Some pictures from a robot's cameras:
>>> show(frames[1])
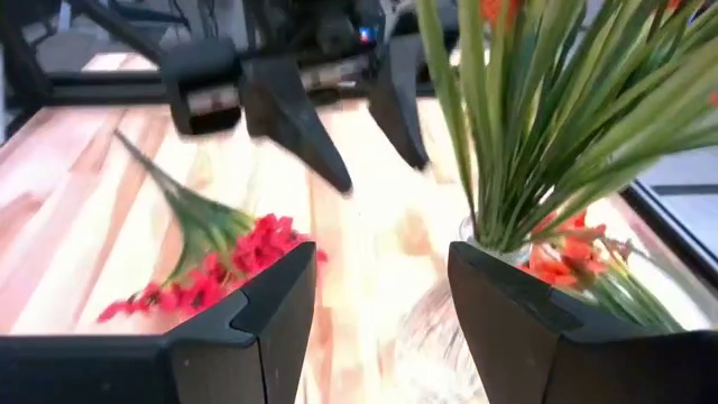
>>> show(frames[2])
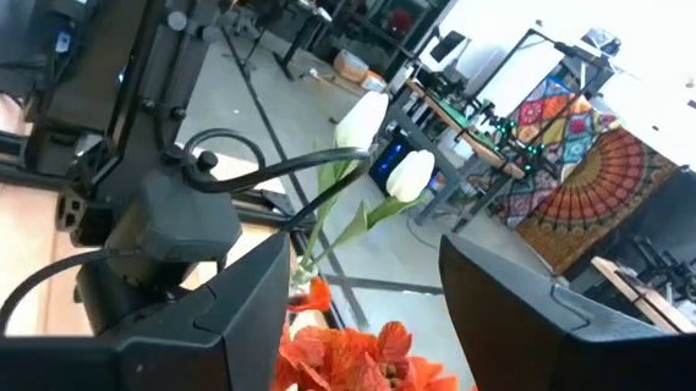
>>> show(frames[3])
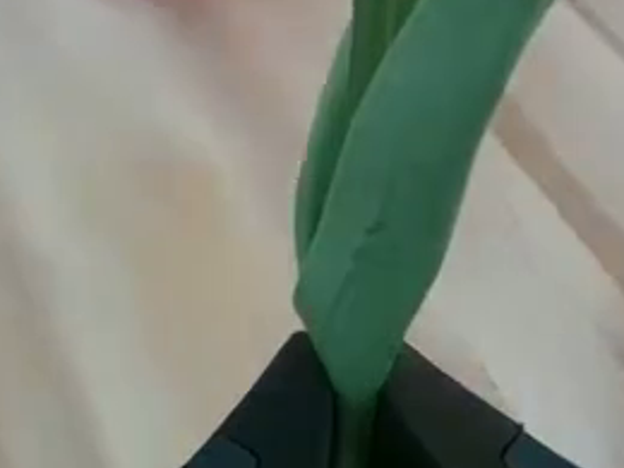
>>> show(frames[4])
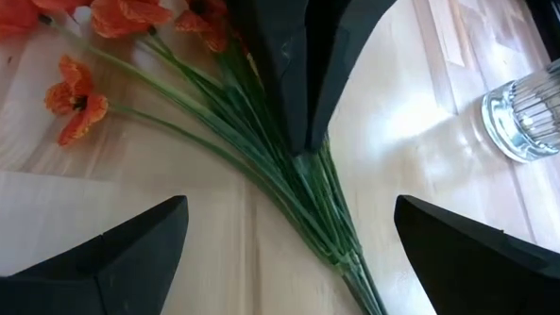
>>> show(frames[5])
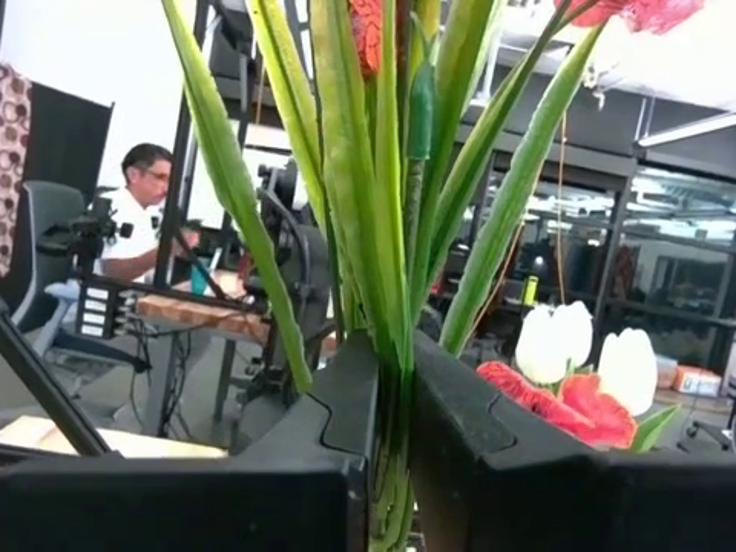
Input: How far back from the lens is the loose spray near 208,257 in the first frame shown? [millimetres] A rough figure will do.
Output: 308 mm
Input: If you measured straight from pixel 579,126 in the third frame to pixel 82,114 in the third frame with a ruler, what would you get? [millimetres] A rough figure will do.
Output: 211 mm
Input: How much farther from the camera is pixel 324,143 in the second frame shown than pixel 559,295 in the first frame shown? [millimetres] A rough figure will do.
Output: 3396 mm
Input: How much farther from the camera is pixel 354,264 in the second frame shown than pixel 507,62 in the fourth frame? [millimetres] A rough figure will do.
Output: 2060 mm
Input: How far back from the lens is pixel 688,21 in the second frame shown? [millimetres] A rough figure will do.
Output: 4107 mm
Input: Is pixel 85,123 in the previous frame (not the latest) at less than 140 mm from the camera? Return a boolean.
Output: true
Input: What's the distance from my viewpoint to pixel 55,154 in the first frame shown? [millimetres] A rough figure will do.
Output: 431 mm
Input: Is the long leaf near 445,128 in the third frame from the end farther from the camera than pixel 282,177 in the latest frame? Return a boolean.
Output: false
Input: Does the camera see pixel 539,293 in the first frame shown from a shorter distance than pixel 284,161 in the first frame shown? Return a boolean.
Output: true
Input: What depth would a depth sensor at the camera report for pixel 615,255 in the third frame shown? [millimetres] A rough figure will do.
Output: 222 mm
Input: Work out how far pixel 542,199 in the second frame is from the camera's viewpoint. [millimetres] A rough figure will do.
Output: 4593 mm
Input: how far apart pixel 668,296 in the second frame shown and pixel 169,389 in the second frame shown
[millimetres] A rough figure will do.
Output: 3386 mm
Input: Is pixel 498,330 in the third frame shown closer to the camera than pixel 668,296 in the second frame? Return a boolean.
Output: true
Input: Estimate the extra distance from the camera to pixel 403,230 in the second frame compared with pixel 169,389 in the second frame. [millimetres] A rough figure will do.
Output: 3080 mm
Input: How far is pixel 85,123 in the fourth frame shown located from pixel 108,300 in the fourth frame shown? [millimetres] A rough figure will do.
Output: 73 mm
